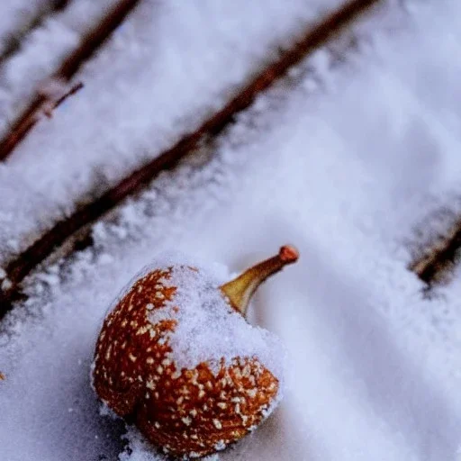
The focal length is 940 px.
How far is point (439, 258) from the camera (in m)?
0.230
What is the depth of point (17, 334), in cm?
21.5
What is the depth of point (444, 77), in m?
0.240
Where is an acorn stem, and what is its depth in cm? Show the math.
Location: (257, 278)
Edge pixels: (229, 300), (294, 248)
Size in the image = sqrt((294 - 229)^2 + (300 - 248)^2) = 83 px
Physical size ≈ 1.8 cm
Distance = focal length * physical size / size in the image = 940 * 1.8 / 83 = 20.4 cm
